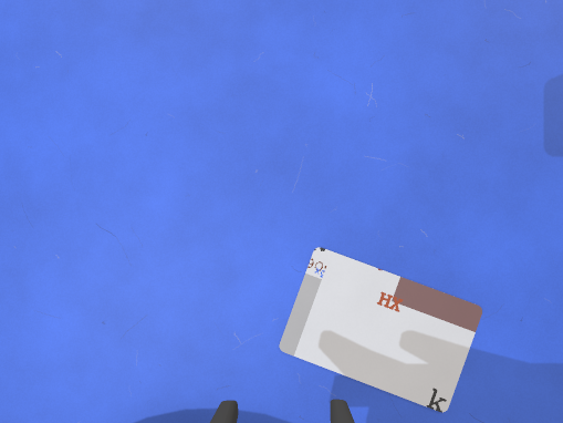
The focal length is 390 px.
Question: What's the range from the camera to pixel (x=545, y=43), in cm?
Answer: Roughly 18.7 centimeters.

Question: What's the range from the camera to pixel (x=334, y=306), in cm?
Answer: Roughly 18.8 centimeters.

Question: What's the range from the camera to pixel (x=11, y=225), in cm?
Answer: Roughly 20.8 centimeters.

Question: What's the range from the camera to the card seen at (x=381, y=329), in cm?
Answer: Roughly 18.5 centimeters.

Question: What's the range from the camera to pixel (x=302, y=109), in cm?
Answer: Roughly 19.7 centimeters.

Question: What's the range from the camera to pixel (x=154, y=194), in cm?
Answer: Roughly 20.2 centimeters.

